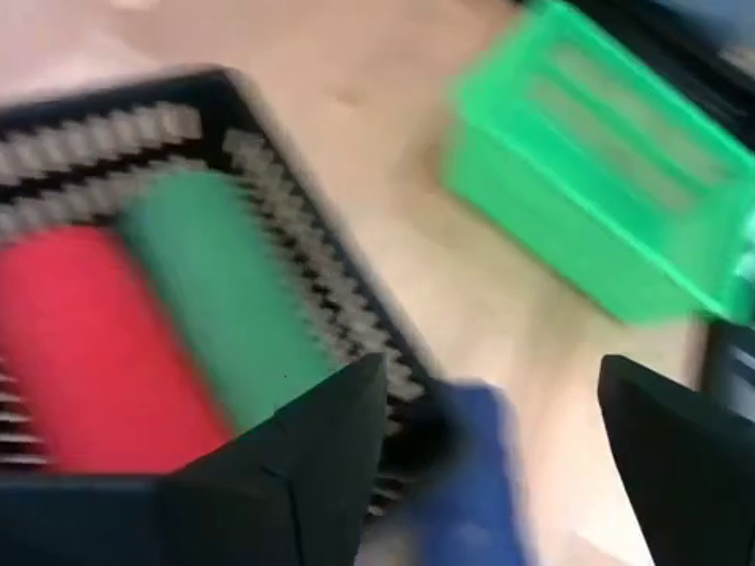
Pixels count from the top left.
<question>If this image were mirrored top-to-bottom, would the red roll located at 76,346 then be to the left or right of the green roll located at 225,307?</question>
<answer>left</answer>
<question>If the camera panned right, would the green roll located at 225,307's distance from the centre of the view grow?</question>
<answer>yes</answer>
